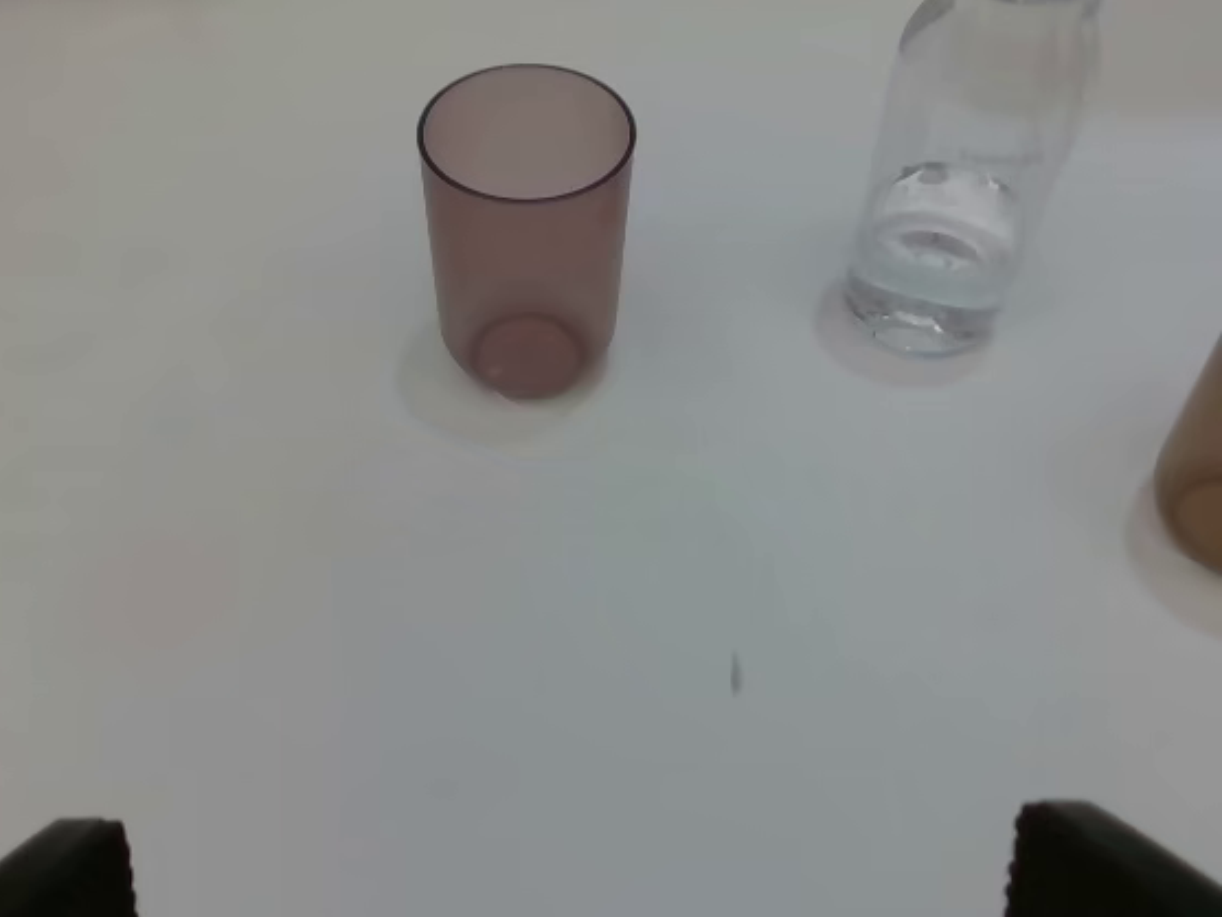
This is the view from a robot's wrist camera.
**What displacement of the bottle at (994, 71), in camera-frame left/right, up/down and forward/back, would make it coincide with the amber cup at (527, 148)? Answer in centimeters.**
left 14.0 / down 1.0 / forward 4.3

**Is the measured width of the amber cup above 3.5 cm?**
yes

